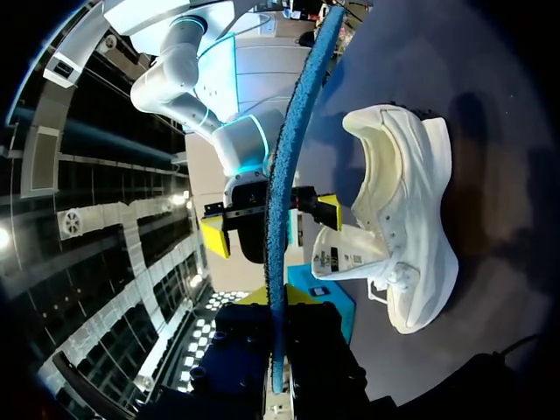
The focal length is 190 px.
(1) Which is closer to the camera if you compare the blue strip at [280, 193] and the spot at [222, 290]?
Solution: the blue strip at [280, 193]
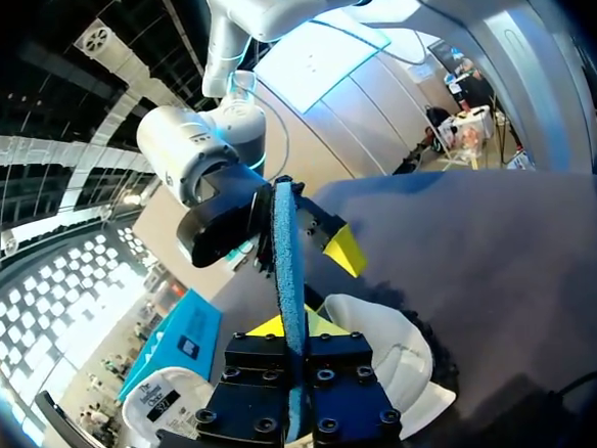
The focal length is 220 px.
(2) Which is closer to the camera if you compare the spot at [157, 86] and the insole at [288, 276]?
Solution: the insole at [288, 276]
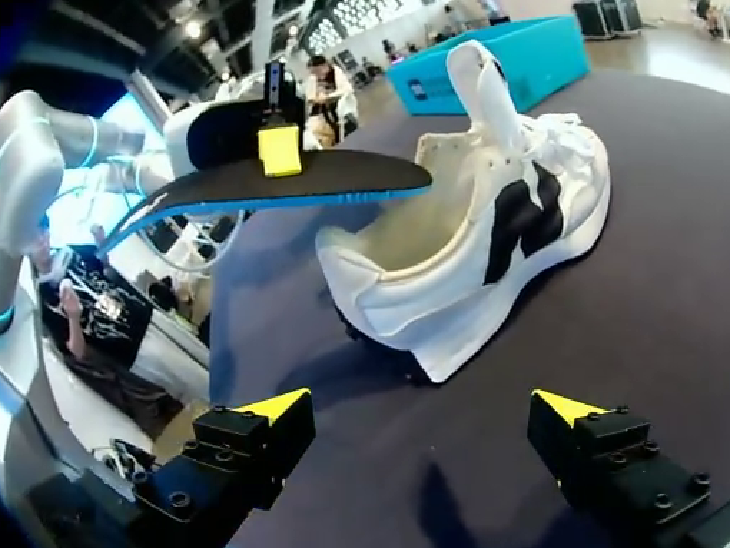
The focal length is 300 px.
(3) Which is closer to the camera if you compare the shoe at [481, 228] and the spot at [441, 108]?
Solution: the shoe at [481, 228]
